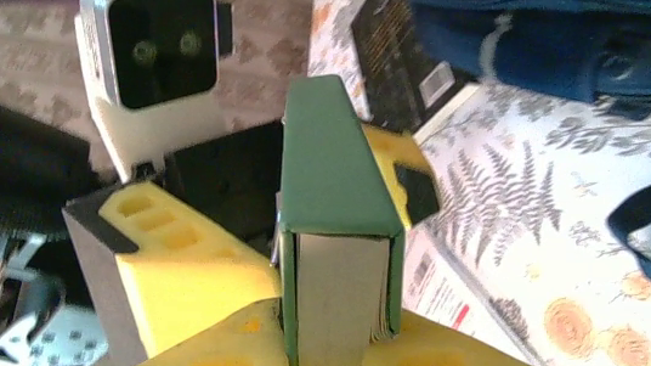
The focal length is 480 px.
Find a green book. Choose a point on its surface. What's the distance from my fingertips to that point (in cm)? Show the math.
Where the fingertips would meet: at (322, 326), depth ≈ 9.3 cm
Green book: at (341, 234), depth ≈ 6.6 cm
Ahead = object depth − fingertip depth = 6.6 − 9.3 = -2.7 cm
Right of the fingertips ≈ 0.2 cm
Down from the fingertips ≈ -2.3 cm
Straight-line distance = √(ahead² + right² + down²) = √((-2.7)² + 0.2² + (-2.3)²) = 3.6 cm
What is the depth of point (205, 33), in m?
0.176
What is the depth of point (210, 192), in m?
0.188
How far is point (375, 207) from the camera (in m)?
0.071
